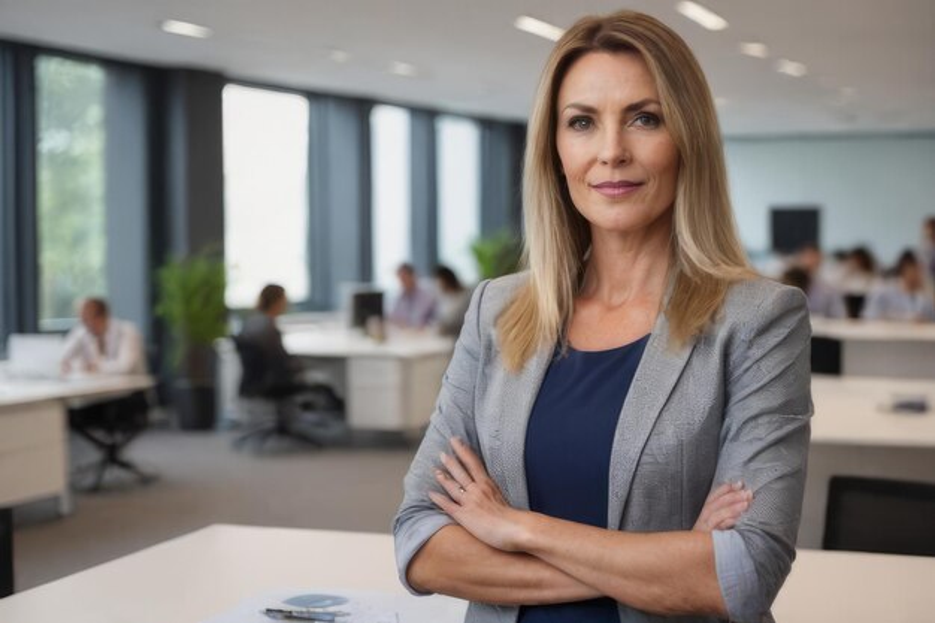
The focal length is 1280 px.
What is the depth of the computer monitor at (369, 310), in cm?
1193.0
